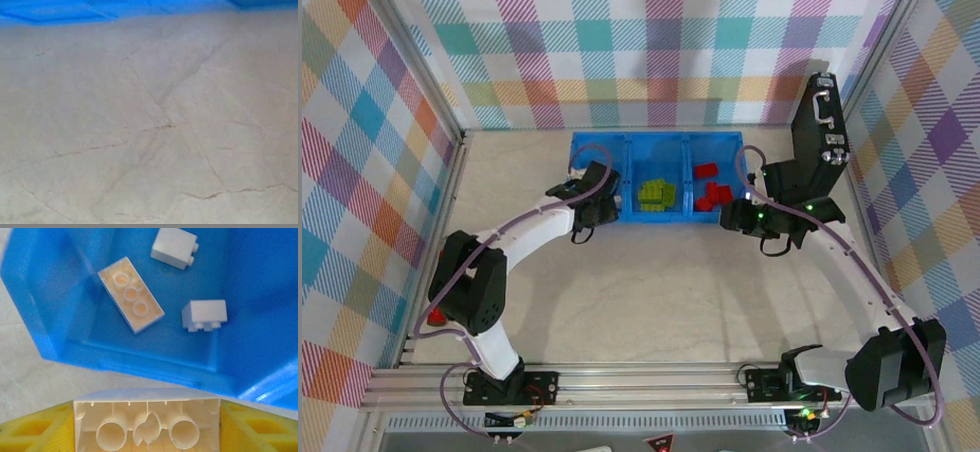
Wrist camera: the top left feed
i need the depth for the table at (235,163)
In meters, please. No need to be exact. That's 0.28 meters.
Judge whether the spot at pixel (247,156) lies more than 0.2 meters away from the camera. Yes.
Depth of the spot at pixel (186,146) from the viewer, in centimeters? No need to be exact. About 29 centimeters.
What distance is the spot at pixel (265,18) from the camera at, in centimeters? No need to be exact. Roughly 27 centimeters.
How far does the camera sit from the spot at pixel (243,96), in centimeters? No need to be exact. Roughly 27 centimeters from the viewpoint.
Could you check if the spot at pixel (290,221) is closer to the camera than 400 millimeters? Yes.
